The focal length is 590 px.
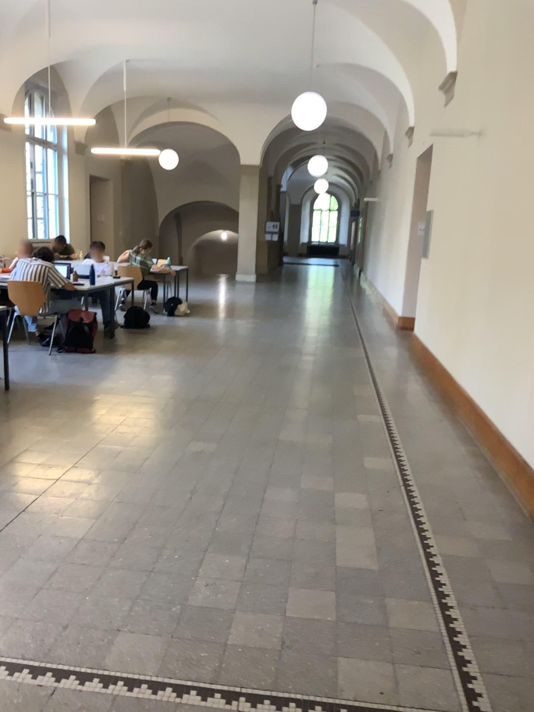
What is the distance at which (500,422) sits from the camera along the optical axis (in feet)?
13.5

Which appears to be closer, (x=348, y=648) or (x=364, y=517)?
(x=348, y=648)

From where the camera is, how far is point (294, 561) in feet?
8.92

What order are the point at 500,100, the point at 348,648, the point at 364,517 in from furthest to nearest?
1. the point at 500,100
2. the point at 364,517
3. the point at 348,648

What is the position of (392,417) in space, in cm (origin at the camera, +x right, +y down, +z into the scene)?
(103, 56, 484)

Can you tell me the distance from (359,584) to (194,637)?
77 centimetres

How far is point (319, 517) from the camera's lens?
3164 mm

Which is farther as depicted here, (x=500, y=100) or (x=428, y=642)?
(x=500, y=100)

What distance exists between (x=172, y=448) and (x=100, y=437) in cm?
55

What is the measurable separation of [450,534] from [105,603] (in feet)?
5.65

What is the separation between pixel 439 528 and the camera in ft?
10.1

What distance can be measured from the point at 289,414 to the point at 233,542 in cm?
200

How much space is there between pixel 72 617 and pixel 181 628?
416mm

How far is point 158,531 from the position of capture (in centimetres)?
292

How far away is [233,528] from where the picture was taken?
9.82ft

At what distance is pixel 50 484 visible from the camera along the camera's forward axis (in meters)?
3.38

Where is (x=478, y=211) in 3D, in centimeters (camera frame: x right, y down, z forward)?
(170, -110, 476)

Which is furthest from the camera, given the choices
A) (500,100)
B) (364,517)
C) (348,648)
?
(500,100)

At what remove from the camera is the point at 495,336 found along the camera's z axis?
14.4ft

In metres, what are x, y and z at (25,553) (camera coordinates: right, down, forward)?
(-1.08, 0.92, 2.66)

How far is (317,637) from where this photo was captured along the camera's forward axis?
2199 mm

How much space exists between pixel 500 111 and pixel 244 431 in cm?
301
